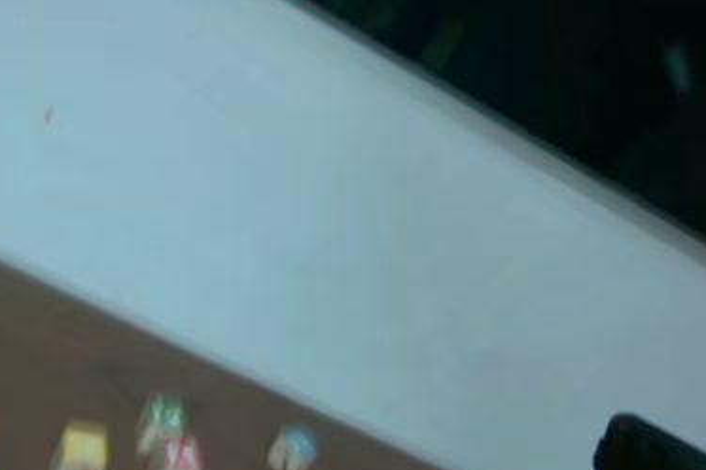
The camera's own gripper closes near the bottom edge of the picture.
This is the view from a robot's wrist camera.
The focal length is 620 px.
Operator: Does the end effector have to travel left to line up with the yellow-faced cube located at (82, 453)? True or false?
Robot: true
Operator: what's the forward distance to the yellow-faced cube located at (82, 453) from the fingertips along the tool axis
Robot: 246 millimetres
